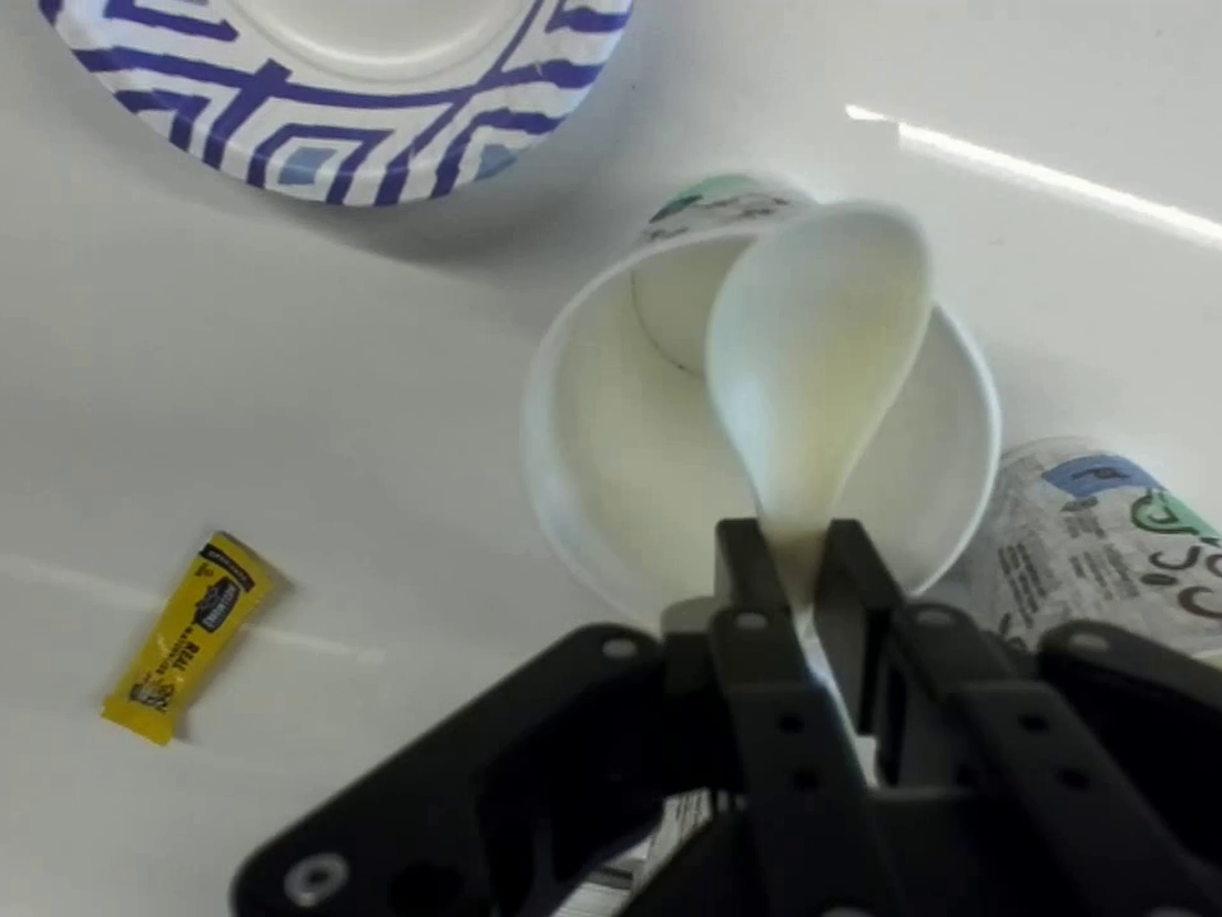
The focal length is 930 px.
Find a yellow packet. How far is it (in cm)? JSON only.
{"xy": [190, 637], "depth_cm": 34.1}
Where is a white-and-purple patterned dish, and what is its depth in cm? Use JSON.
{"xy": [386, 133], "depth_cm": 23.4}
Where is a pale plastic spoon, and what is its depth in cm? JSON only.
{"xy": [820, 333], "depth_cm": 15.1}
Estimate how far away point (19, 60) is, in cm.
25.6
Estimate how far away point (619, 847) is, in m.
0.12
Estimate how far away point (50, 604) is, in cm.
35.0
